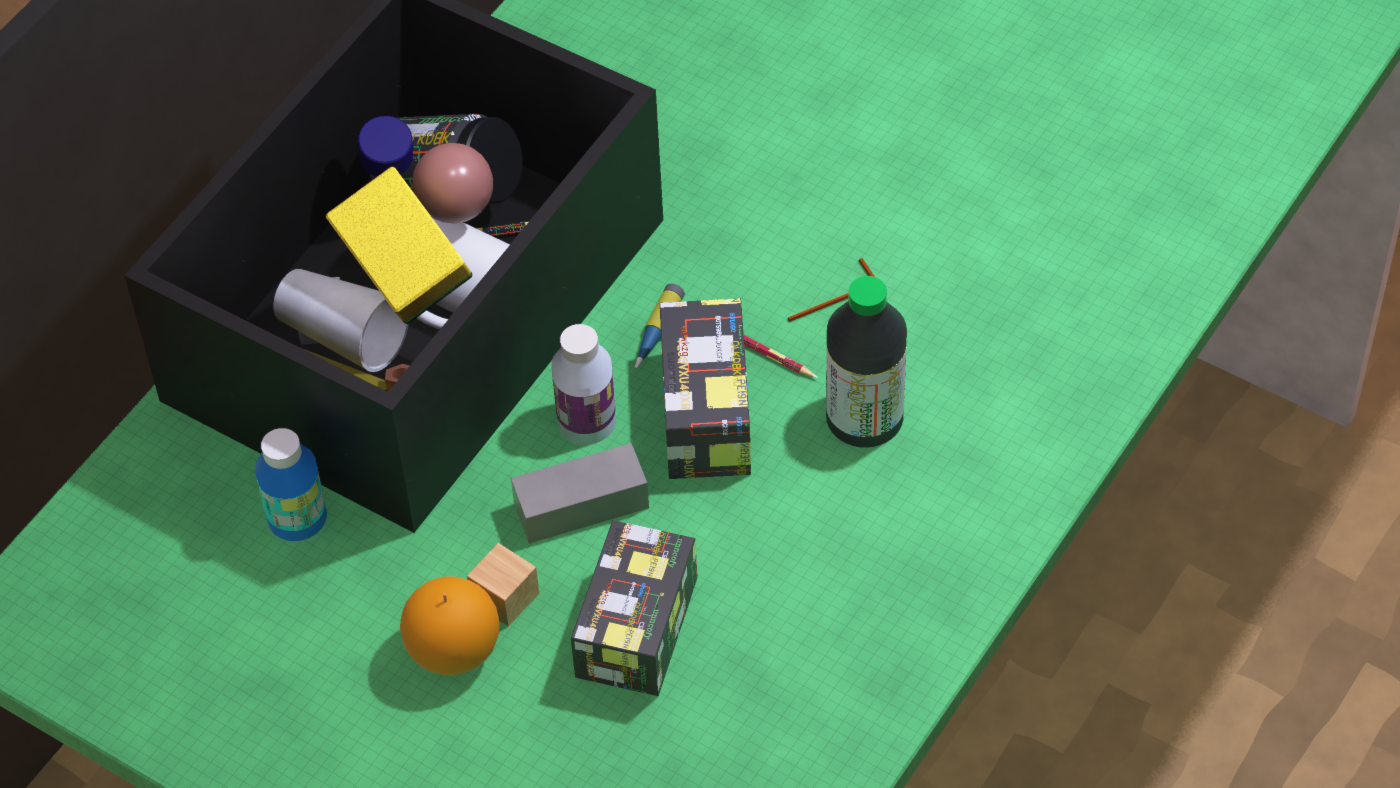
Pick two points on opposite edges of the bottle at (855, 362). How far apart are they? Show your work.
True size ≈ 6.3 cm
Endpoints: (826, 362), (905, 362)
Size in the image = 905 - 826 = 79 px
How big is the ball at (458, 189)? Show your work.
True size ≈ 6.6 cm
Endpoints: (429, 150), (477, 214)
Size in the image = √((477 - 429)² + (214 - 150)²) = 80 px
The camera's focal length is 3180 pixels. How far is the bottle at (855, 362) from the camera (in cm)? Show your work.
Depth = focal length · true size / size in the image = 3180 · 6.3 / 79 = 253.6 cm
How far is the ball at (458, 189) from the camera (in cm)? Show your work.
Depth = focal length · true size / size in the image = 3180 · 6.6 / 80 = 262.4 cm
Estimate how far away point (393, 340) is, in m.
2.632
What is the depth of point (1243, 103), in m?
2.825
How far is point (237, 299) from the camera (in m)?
2.681
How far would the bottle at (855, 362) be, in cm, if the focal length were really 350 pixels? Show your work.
Depth = focal length · true size / size in the image = 350 · 6.3 / 79 = 27.9 cm
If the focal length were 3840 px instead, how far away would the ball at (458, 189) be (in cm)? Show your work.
Depth = focal length · true size / size in the image = 3840 · 6.6 / 80 = 316.8 cm
